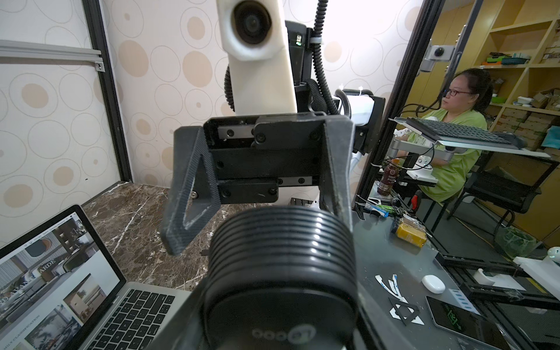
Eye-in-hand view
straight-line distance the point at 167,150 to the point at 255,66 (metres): 0.805
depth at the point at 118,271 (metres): 0.430
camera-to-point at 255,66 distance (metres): 0.140
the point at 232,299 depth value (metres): 0.058
